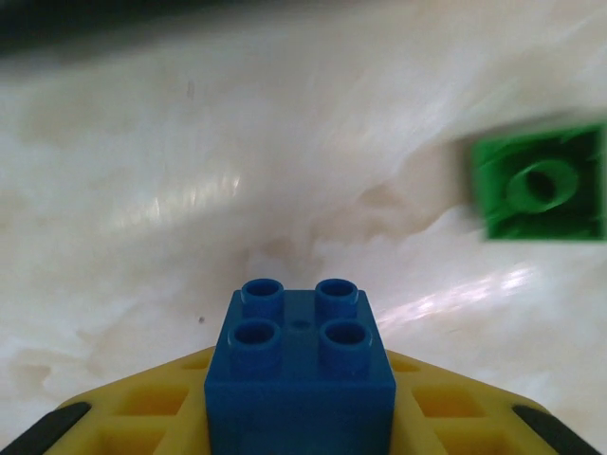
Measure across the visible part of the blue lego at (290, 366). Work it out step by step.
Real span: about 3.3 cm
Edge pixels: (210, 366), (389, 366)
Span in pixels = 389 - 210 = 179 px
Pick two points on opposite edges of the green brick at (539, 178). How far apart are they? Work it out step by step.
Real span: about 3.0 cm
Edge pixels: (539, 131), (539, 239)
Span in pixels = 239 - 131 = 108 px
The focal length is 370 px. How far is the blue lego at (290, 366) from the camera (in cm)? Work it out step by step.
Distance from the camera = focal length * real span / span in pixels = 370 * 3.3 / 179 = 6.8 cm
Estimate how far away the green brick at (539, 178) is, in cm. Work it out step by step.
Distance from the camera = focal length * real span / span in pixels = 370 * 3.0 / 108 = 10.3 cm
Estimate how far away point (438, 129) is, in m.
0.116
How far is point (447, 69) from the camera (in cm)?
11.2
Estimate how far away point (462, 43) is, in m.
0.110
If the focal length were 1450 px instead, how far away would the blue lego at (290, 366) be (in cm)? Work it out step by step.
Distance from the camera = focal length * real span / span in pixels = 1450 * 3.3 / 179 = 26.7 cm
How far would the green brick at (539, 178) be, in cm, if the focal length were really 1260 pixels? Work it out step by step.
Distance from the camera = focal length * real span / span in pixels = 1260 * 3.0 / 108 = 35.0 cm
